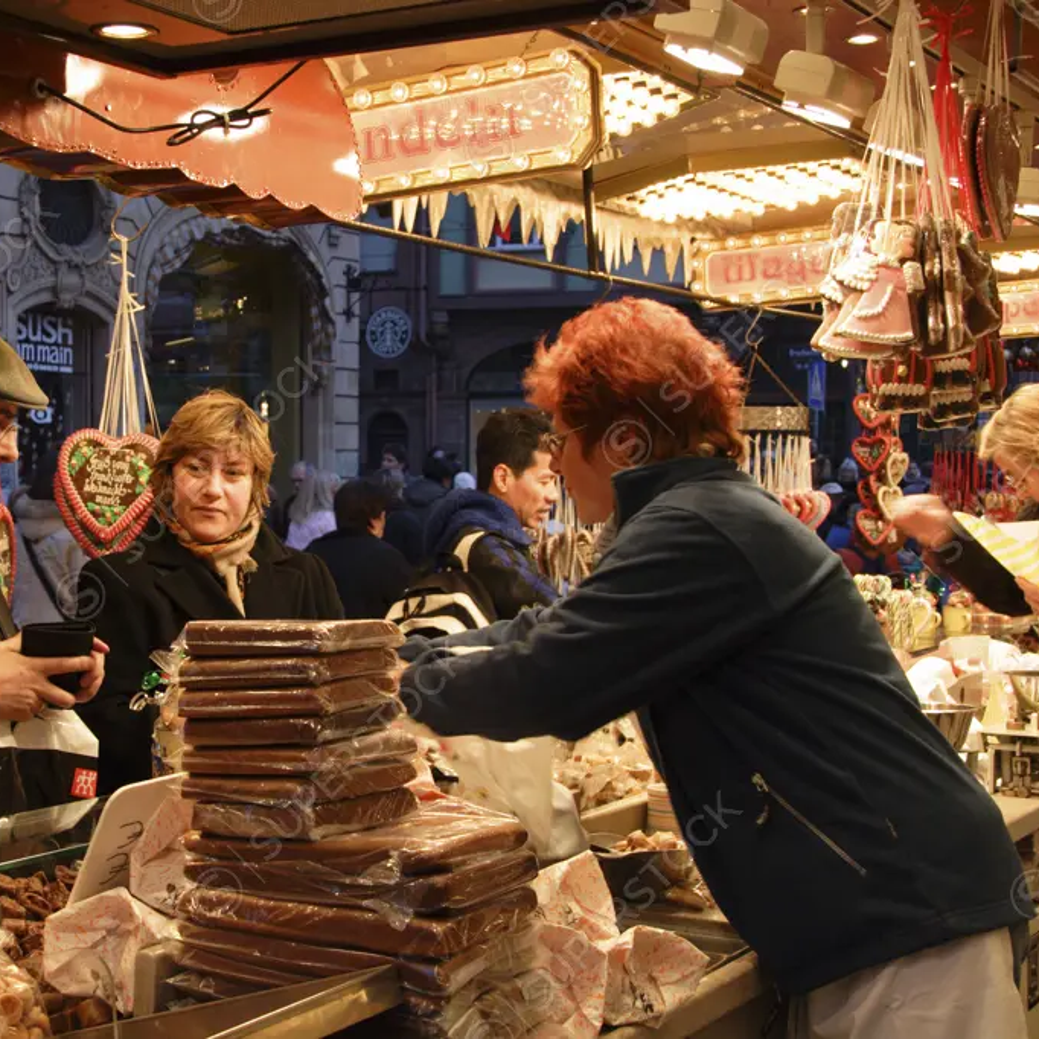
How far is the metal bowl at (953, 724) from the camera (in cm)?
381.4
